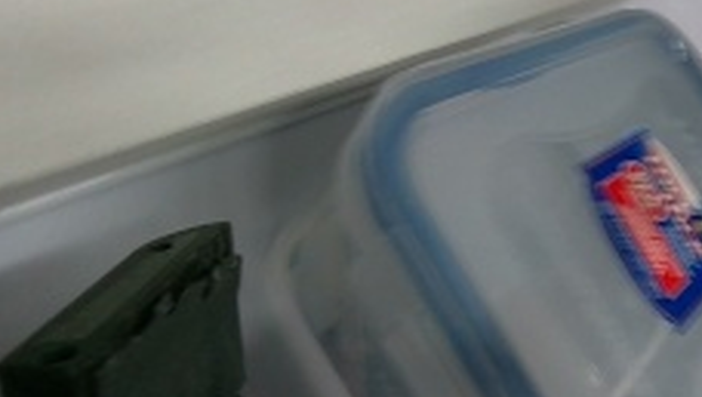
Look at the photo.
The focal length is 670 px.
farther object (the point at (432,238) | the point at (337,380)):
point at (337,380)
proximity winner the point at (238,244) vs the point at (568,226):
point at (568,226)
the point at (115,180) distance from lens (mm):
131
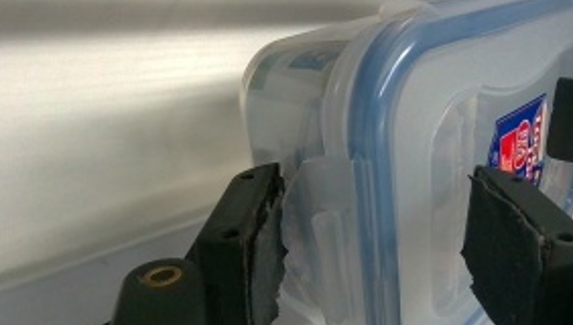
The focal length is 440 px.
farther object (the point at (21,230) | the point at (240,248)):
point at (21,230)
proximity winner the point at (405,43) vs the point at (173,31):
point at (405,43)
the point at (545,293) distance from lens (mm):
67
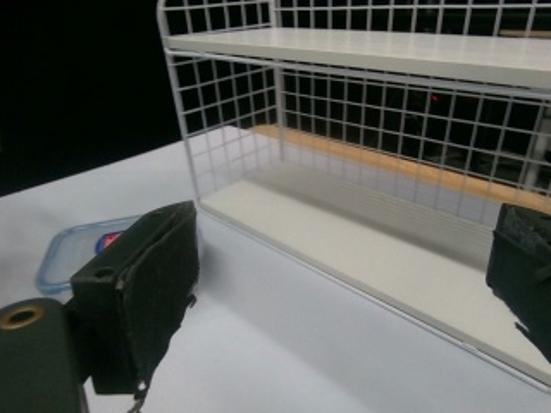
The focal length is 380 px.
farther object (the point at (433,224) | the point at (104,66)):
point at (104,66)
proximity winner the point at (510,289) vs the point at (353,314):
point at (510,289)
the point at (284,338) distance from lens (mm):
294
